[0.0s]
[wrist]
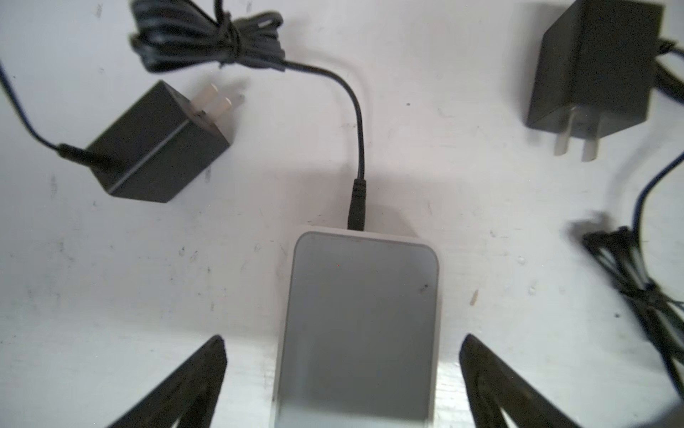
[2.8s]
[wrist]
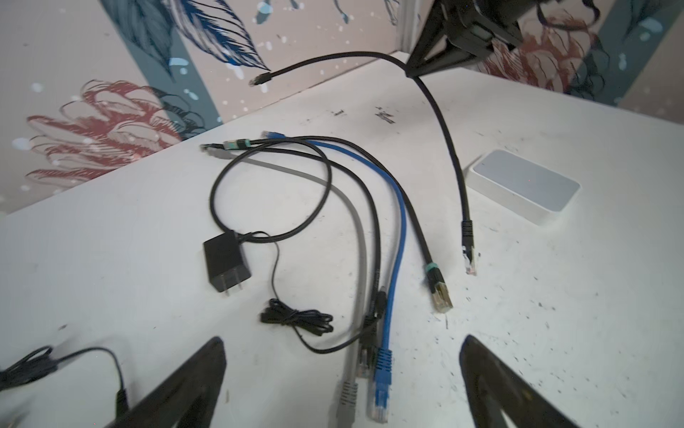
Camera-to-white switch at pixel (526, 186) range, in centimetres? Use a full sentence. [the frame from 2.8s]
The range from the camera to the white switch at pixel (526, 186) is 28.0 cm.

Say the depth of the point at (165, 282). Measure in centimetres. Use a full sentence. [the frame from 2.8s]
In camera coordinates, the point at (165, 282) has a depth of 26.1 cm.

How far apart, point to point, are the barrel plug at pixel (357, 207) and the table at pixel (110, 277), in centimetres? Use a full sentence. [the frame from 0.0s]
The 3D distance between the barrel plug at pixel (357, 207) and the table at pixel (110, 277) comes to 14.8 cm.

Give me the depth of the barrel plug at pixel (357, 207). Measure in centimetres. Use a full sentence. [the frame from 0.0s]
In camera coordinates, the barrel plug at pixel (357, 207) has a depth of 11.6 cm.

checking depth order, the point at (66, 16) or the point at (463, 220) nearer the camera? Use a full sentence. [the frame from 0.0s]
Of the point at (66, 16) and the point at (463, 220), the one in front from the camera's view is the point at (463, 220).

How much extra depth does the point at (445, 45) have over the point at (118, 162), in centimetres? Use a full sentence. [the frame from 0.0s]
Relative to the camera, the point at (445, 45) is deeper than the point at (118, 162) by 2.7 cm.

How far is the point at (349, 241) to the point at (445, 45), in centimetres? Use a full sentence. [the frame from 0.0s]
A straight line from the point at (349, 241) to the point at (445, 45) would be 11.5 cm long.

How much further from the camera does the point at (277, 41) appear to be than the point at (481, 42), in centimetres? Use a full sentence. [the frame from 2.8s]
How much farther the point at (277, 41) is than the point at (481, 42) from the camera: 30.8 cm.

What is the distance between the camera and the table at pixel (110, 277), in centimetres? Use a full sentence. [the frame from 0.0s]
The camera is separated from the table at pixel (110, 277) by 13.9 cm.

